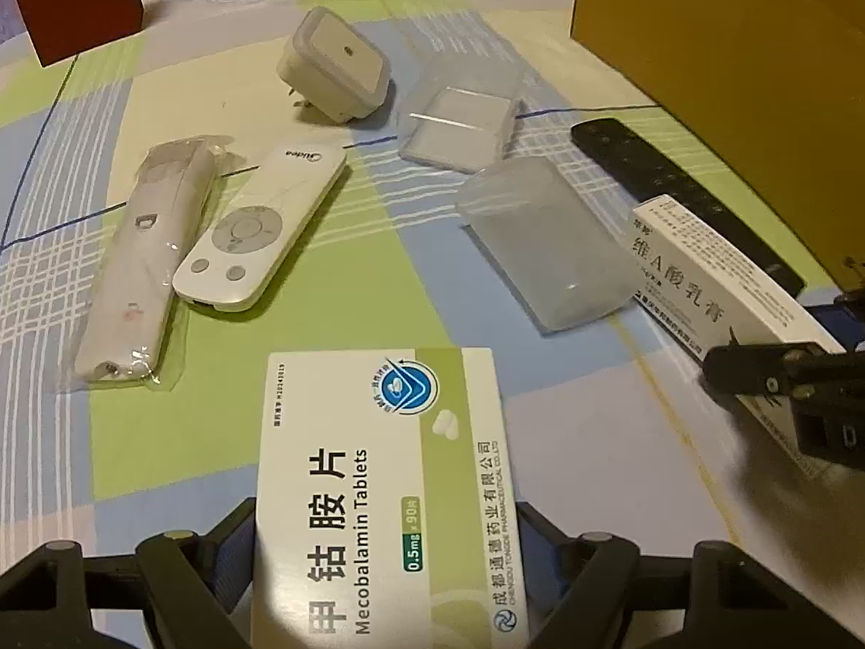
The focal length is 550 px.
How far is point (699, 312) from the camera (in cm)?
18.8
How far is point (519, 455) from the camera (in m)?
0.184
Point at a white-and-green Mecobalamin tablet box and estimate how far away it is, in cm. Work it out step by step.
Position in the image: (381, 483)
Edge pixels: (256, 508), (514, 507)
Span in the image = sqrt((514 - 256)^2 + (508 - 507)^2) = 258 px
Actual span ≈ 6.7 cm
Depth = focal length * actual span / span in the image = 550 * 6.7 / 258 = 14.3 cm
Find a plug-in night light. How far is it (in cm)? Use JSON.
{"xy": [334, 63], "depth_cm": 25.8}
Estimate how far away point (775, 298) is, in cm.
16.6
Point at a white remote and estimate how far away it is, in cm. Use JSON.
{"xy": [257, 227], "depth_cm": 22.6}
